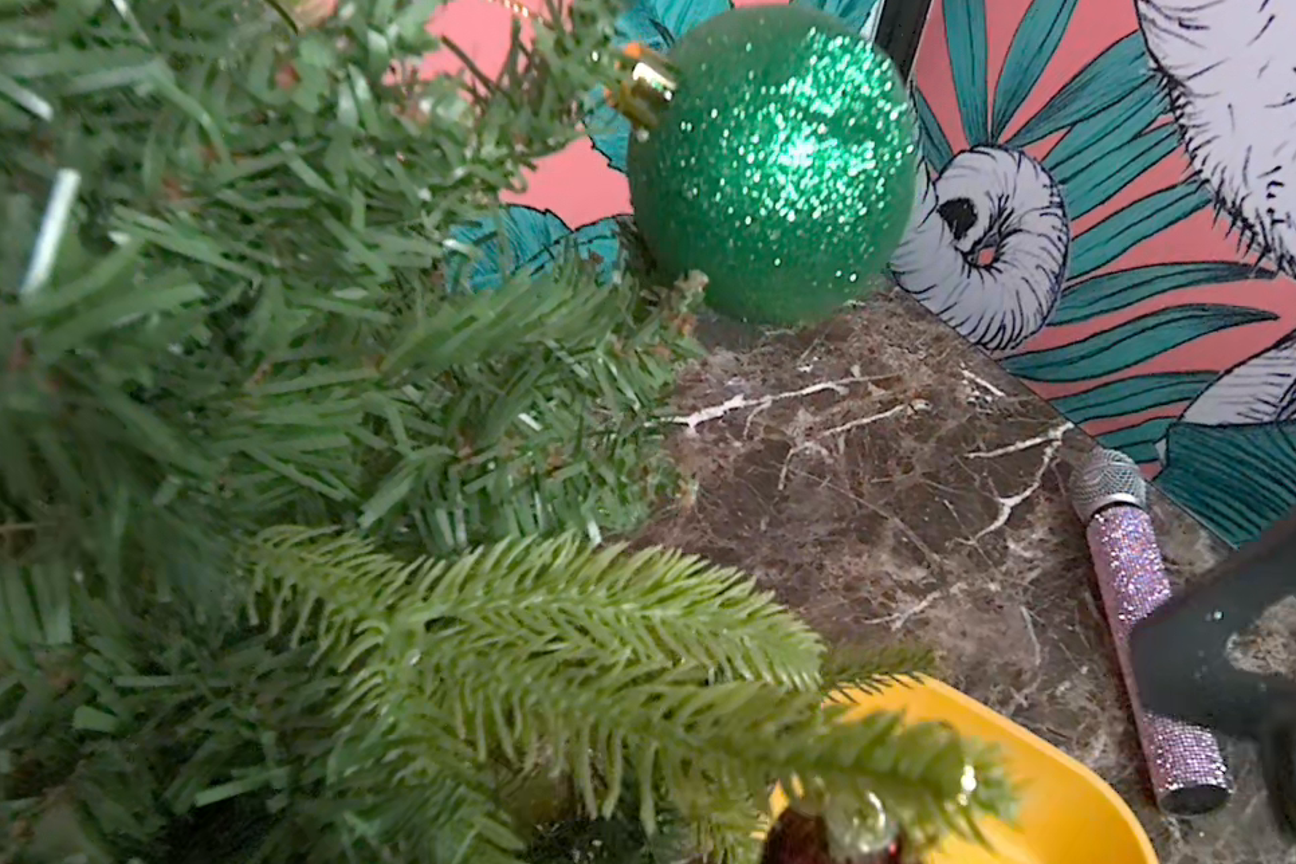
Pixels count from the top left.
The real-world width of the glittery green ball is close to 5 cm.
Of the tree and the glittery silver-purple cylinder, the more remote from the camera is the glittery silver-purple cylinder.
